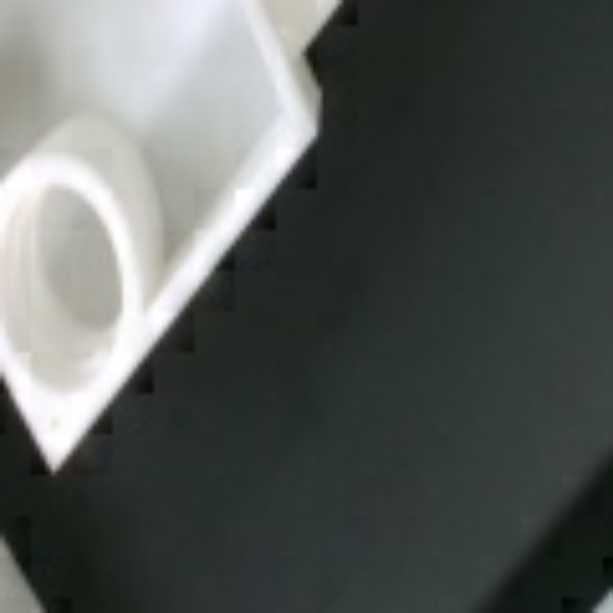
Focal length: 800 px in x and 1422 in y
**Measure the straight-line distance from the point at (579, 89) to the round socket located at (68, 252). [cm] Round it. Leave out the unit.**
12

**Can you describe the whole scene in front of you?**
A white, rigid-looking part with raised edges comes in from the upper left, with a ring-shaped opening near its pointed corner. Most of the rest of the view is a plain, dark grey surface, with a darker band at the lower right. The picture is blurry and close up.

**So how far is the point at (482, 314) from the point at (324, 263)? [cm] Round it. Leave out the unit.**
4

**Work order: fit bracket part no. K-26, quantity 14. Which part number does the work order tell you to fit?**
K-26

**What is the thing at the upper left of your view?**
A white part with a round opening

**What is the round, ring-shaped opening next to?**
The corner of the white part

